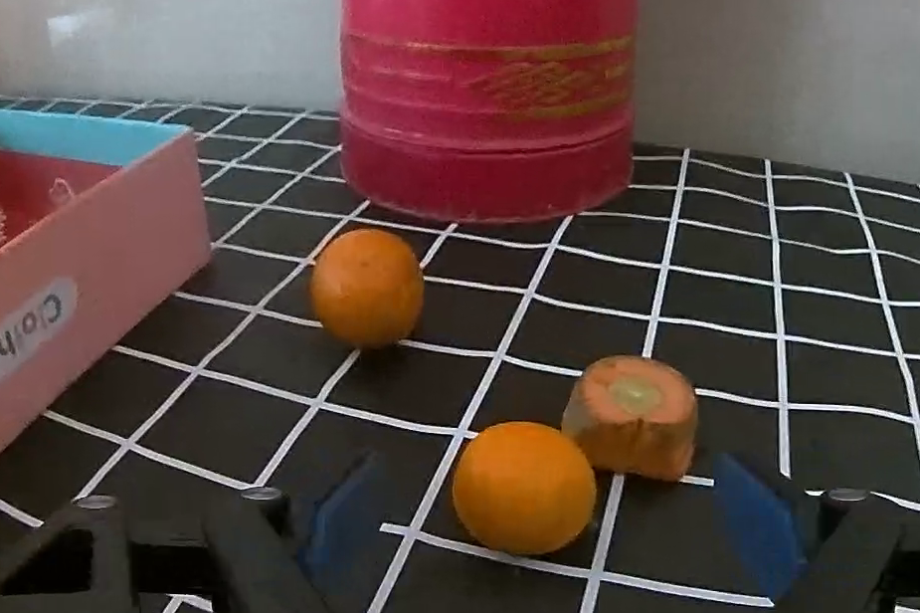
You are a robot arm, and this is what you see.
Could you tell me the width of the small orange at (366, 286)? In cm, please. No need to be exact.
Close to 4 centimetres.
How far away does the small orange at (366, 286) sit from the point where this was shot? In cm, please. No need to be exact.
Roughly 22 centimetres.
